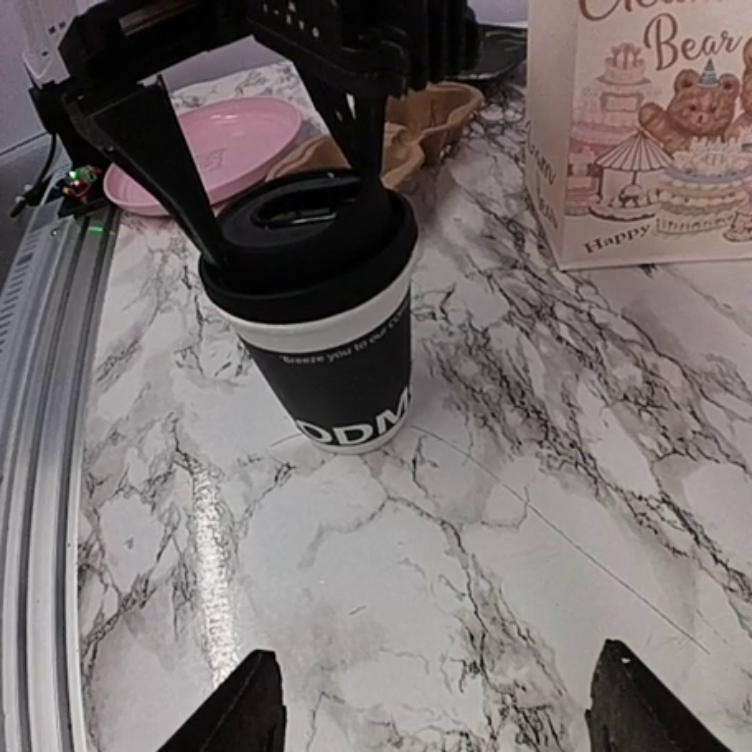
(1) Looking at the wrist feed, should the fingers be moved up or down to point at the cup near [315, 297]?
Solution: up
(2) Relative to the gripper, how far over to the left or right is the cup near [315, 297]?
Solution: 0.040 metres to the left
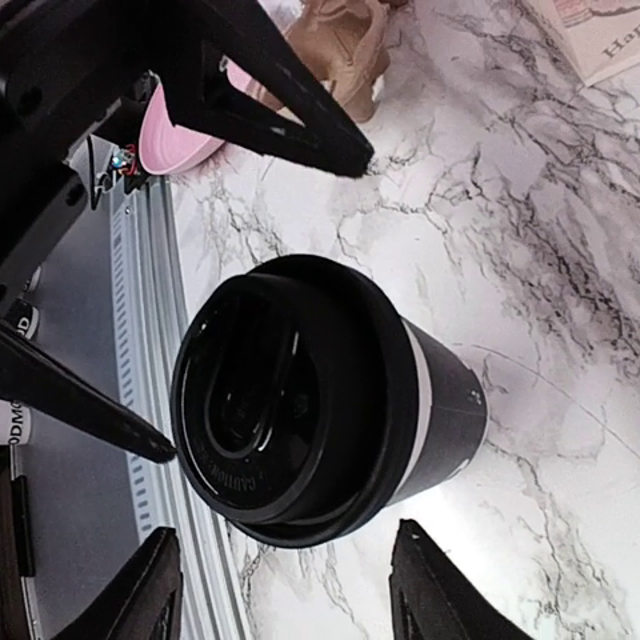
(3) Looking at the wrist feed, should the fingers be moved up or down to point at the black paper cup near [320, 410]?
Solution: up
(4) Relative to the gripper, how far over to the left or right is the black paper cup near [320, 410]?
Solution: 0.008 metres to the right
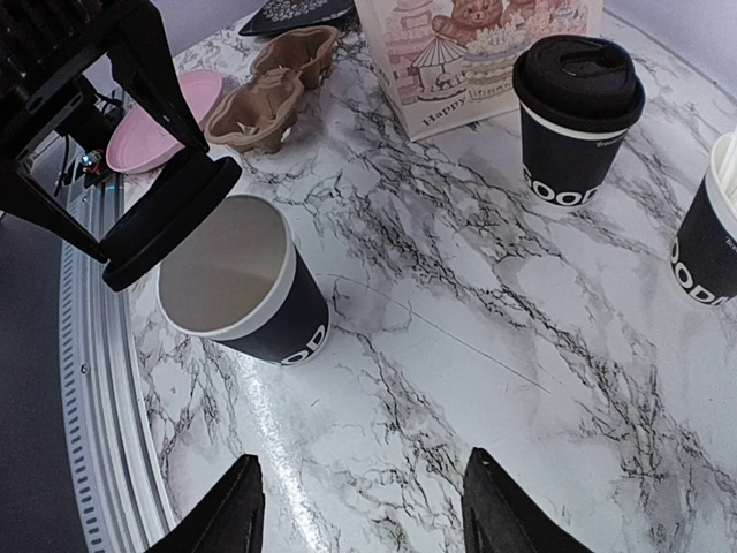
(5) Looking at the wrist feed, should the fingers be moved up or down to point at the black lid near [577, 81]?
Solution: up
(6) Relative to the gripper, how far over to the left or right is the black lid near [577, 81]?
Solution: 0.128 metres to the right
